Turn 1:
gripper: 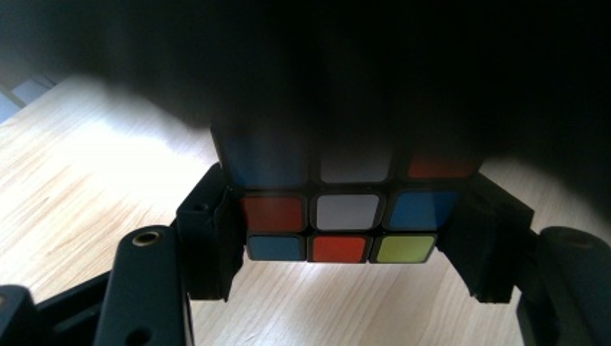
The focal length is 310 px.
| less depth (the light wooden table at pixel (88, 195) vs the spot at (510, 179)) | the spot at (510, 179) |
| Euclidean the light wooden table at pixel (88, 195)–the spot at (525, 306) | 29.3 cm |
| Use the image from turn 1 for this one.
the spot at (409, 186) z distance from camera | 8.1 cm |
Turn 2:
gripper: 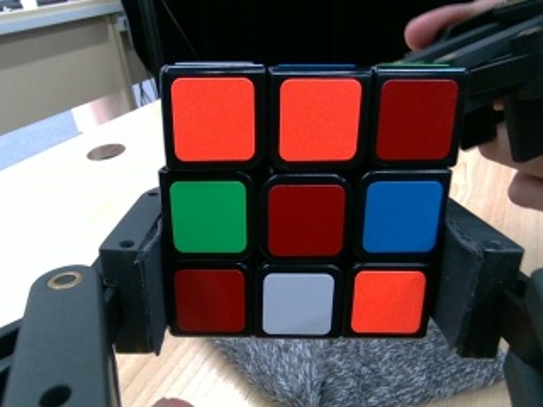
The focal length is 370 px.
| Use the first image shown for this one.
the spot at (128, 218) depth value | 22.9 cm |
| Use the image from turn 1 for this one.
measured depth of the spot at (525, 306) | 6.8 cm |
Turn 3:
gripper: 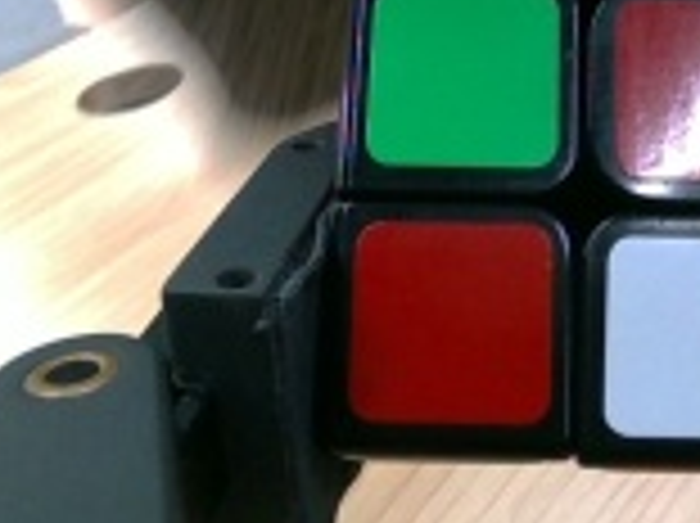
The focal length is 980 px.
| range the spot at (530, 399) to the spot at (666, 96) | 2.8 cm |
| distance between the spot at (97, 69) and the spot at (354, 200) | 47.1 cm |
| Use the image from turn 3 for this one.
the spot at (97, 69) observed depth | 53.1 cm |
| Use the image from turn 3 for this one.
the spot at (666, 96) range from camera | 8.2 cm |
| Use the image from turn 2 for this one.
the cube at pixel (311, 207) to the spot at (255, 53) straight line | 147.0 cm |
